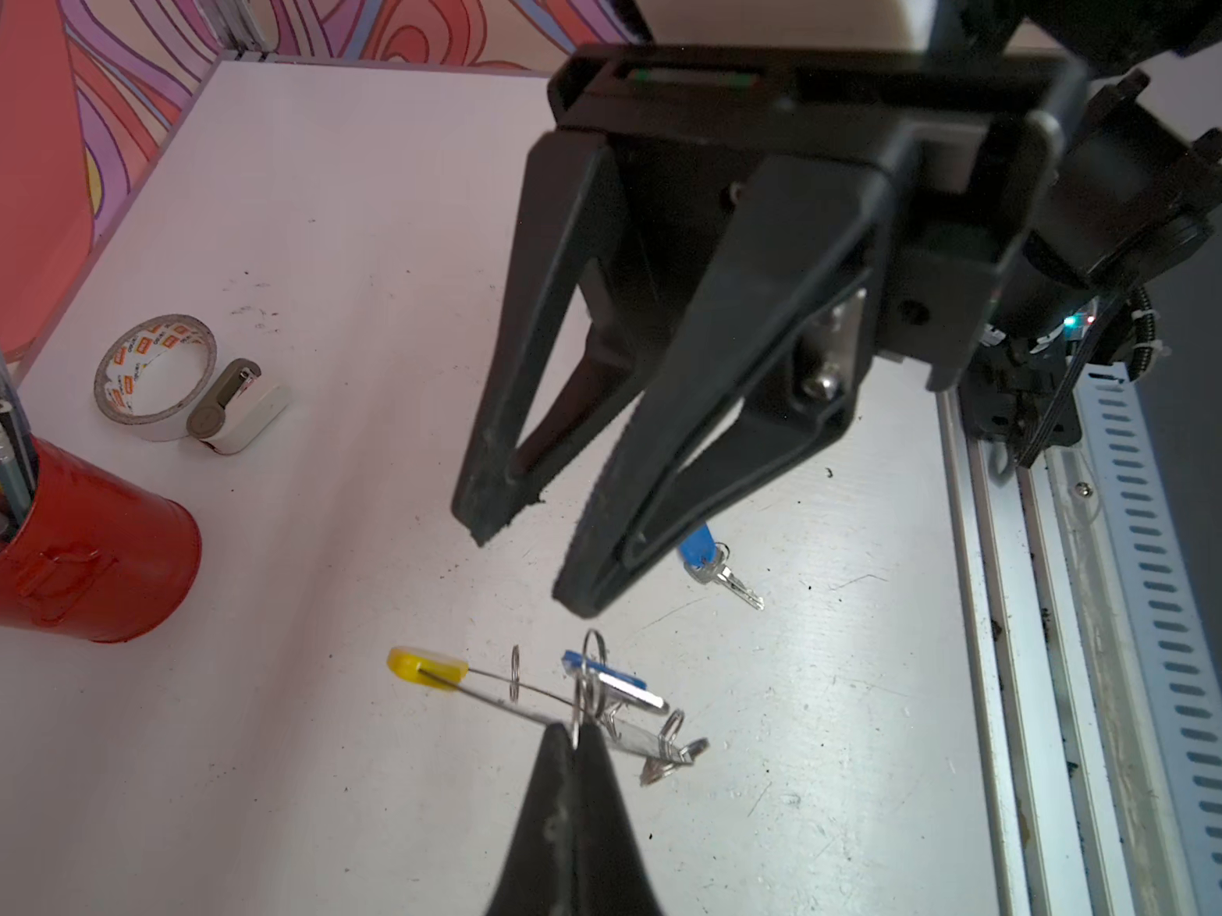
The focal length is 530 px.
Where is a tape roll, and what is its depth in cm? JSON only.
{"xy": [157, 368], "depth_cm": 42.0}
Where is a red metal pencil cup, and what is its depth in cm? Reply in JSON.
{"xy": [94, 570], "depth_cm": 28.3}
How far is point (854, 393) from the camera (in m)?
0.115
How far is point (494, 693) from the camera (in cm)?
31.6
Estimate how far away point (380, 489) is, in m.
0.369
